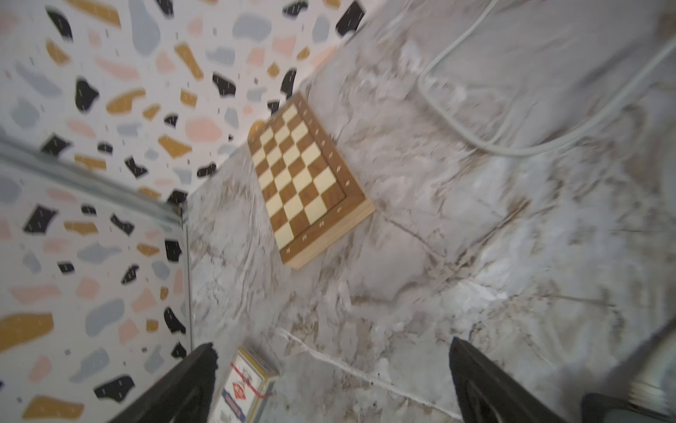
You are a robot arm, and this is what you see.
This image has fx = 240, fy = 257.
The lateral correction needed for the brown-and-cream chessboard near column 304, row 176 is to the left.
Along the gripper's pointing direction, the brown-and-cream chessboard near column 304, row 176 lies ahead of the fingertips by 22.5 centimeters.
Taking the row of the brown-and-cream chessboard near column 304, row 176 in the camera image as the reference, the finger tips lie below it.
